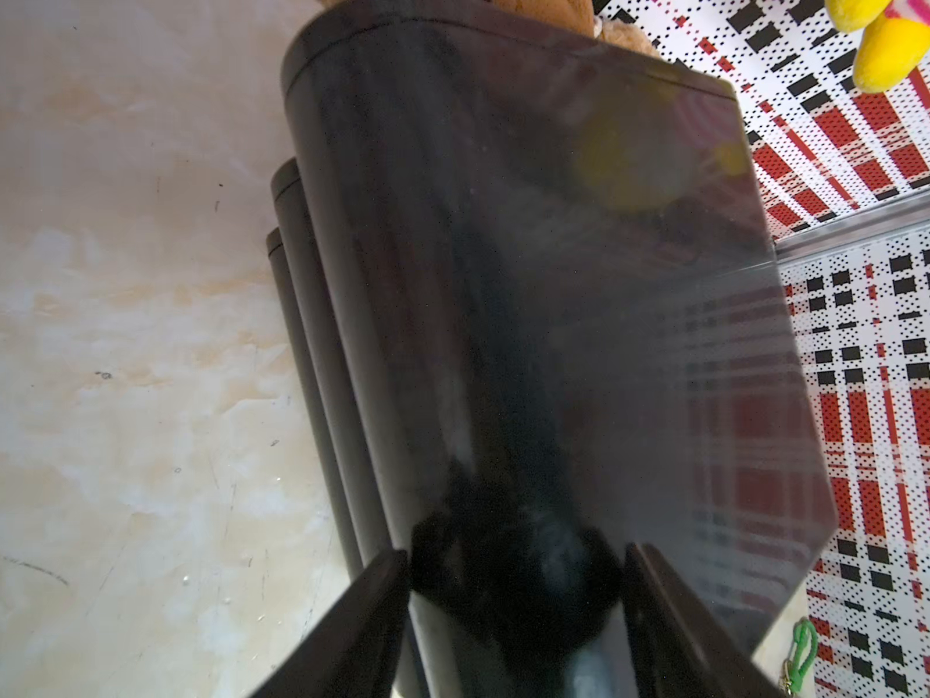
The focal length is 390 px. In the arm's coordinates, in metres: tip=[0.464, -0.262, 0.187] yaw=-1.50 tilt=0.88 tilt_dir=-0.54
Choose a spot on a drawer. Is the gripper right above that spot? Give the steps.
Drawer: at (553, 302)
Where the gripper would land: (510, 566)
Offset right in the picture: about 0.007 m
Offset up in the picture: about 0.061 m
Picture right, in the arm's axes = (cos(yaw), sin(yaw)) = (cos(-1.50), sin(-1.50)) = (0.071, -0.997)
Picture up, in the arm's axes = (-sin(yaw), cos(yaw)) = (0.997, 0.071)
Move = offset right * picture right + offset up * picture up = 0.007 * (0.071, -0.997) + 0.061 * (0.997, 0.071) = (0.061, -0.003) m
New position = tip + move = (0.464, -0.262) + (0.061, -0.003) = (0.525, -0.265) m
Distance to move = sqrt(0.061^2 + (-0.003)^2) = 0.061 m
Lined up (within 0.02 m)? 0.061 >= 0.02, so no
